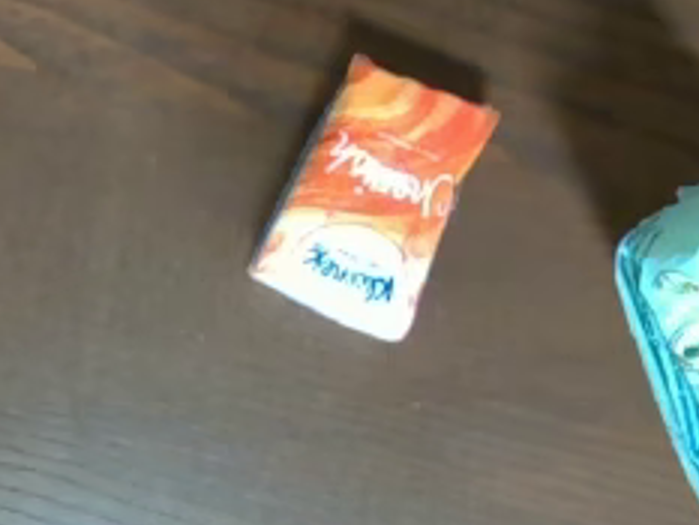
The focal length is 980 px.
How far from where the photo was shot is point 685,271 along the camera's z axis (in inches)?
9.06

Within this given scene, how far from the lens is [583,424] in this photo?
33.4 cm

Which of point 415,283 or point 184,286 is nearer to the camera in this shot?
point 415,283

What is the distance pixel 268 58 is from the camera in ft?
1.089

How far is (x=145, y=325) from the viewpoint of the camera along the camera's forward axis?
32.0 cm

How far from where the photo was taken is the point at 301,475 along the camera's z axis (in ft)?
1.055

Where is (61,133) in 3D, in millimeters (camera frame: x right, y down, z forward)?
(-97, -44, 322)

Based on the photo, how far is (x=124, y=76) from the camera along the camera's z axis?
0.326m

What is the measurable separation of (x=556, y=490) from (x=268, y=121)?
0.153 m

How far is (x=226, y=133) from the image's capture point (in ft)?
1.077

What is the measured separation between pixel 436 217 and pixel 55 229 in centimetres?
12.4

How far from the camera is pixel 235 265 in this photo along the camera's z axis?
0.325m

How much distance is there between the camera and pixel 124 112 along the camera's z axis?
1.066 ft

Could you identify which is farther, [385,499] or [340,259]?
[385,499]

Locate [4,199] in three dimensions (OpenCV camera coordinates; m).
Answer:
(-0.116, -0.022, 0.318)

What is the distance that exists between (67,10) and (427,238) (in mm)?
142

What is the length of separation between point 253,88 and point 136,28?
4.4 cm

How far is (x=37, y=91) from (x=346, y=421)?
0.497 ft

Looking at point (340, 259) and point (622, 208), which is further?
point (622, 208)

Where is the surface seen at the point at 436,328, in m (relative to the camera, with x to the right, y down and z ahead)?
(0.027, 0.022, 0.331)

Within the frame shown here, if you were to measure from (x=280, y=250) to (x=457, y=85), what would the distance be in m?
0.086
